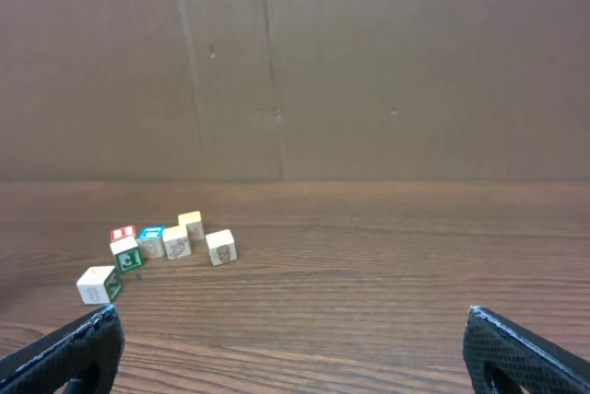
### Need to know: does aligning with the block at pixel [98, 284] require a leftward move of the jaws? Reply YES or NO.
YES.

### Would the hand remain short of the block at pixel [98, 284] following a 110 millimetres forward move along its axis? Reply YES or NO.
YES.

